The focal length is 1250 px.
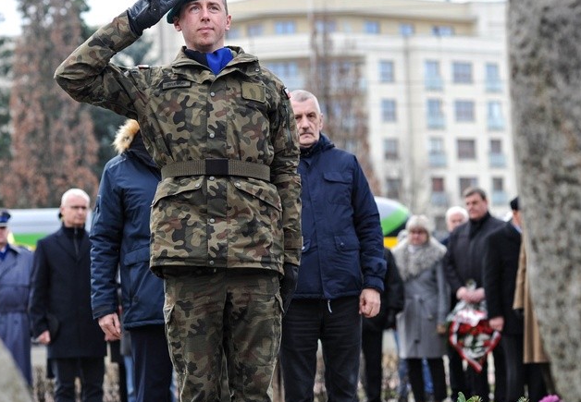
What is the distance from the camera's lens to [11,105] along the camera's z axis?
162 ft

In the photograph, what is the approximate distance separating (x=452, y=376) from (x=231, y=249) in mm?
7939

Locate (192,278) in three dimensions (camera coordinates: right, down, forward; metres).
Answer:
(-0.40, 0.32, 5.07)

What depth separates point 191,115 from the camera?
5.10m

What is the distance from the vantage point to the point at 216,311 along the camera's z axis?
5.10 m

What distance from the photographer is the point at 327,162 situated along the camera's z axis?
6.96 m

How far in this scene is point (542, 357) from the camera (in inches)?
379

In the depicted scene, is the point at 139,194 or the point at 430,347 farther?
the point at 430,347

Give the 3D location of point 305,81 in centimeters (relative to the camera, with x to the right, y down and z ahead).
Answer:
(73, -572, 6012)

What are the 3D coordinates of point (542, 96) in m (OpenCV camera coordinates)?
(0.52, -0.21, 2.58)

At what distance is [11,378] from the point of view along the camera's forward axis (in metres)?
2.13

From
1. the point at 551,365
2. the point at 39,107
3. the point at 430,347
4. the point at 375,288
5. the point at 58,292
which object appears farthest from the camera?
the point at 39,107

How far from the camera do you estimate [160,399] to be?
6.67m

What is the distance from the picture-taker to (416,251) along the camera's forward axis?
1287 cm

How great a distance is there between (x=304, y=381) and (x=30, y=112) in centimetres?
4403

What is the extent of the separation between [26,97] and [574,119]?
158 feet

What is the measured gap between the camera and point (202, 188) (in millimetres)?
5023

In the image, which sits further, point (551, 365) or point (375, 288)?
point (375, 288)

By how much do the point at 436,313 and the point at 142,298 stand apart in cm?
631

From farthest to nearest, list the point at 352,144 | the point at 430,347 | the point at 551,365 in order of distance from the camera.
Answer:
1. the point at 352,144
2. the point at 430,347
3. the point at 551,365

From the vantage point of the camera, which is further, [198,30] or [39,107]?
[39,107]

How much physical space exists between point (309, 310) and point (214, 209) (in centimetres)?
181

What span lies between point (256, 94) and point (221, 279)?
2.58 feet
